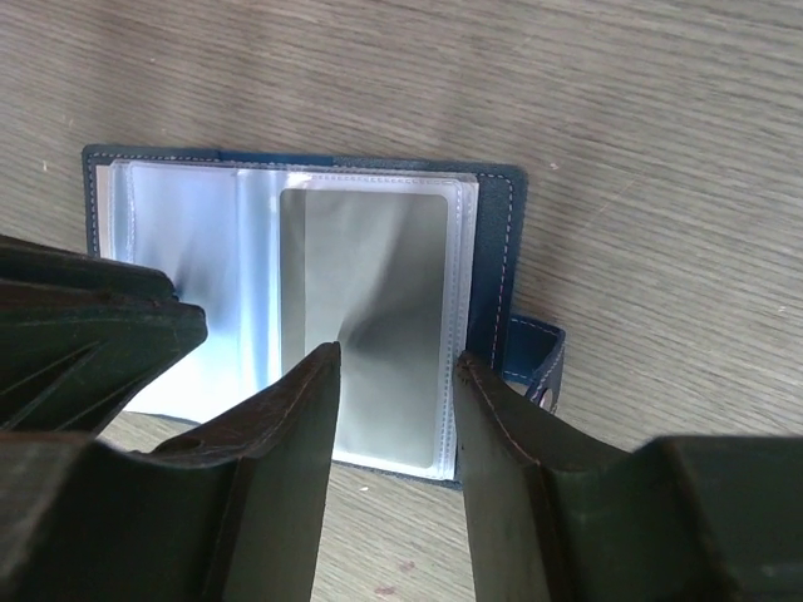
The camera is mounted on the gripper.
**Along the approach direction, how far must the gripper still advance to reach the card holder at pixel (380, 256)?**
Close to 25 millimetres.

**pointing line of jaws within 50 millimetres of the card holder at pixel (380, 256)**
Yes

